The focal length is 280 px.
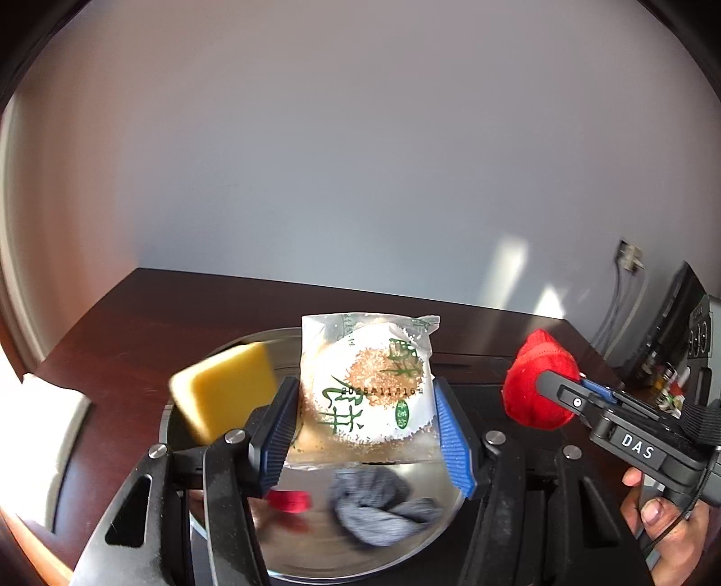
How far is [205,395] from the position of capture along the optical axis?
202mm

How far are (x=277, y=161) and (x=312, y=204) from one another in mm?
107

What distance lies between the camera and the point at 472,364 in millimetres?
439

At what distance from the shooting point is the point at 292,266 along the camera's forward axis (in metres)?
0.542

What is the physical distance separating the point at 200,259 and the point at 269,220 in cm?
17.8

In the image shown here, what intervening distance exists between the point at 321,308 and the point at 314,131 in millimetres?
324

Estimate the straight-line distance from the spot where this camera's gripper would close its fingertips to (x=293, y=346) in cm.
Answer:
20.6

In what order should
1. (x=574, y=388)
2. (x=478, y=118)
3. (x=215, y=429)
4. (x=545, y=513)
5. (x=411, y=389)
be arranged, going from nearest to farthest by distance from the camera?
1. (x=545, y=513)
2. (x=411, y=389)
3. (x=574, y=388)
4. (x=215, y=429)
5. (x=478, y=118)

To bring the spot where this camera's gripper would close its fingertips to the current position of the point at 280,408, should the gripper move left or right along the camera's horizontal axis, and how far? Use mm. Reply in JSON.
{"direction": "left", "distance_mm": 29}

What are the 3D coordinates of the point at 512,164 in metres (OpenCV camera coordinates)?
(0.311, -0.303, 0.455)

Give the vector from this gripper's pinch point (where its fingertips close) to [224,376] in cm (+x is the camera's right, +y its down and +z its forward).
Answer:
(-12.7, 2.5, 9.8)

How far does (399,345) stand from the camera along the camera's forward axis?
4.85 inches

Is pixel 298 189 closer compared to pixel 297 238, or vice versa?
pixel 298 189

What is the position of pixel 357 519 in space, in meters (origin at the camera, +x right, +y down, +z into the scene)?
(-0.004, 0.154, 0.163)

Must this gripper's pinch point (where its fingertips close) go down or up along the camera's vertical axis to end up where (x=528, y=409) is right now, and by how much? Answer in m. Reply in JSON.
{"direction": "down", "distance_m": 0.037}

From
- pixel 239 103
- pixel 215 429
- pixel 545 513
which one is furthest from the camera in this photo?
pixel 239 103

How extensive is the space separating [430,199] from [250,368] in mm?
431

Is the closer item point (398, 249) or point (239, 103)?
point (239, 103)

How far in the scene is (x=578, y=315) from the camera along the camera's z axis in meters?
0.687

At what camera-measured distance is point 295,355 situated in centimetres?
32.5

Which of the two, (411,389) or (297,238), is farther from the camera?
(297,238)

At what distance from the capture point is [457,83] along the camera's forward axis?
36.5cm

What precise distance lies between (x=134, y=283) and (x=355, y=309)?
0.489 meters

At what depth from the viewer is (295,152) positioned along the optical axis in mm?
423

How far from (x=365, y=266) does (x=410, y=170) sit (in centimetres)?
21.2

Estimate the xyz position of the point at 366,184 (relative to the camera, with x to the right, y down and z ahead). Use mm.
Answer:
(7, -231, 468)

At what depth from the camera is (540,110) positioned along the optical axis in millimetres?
383
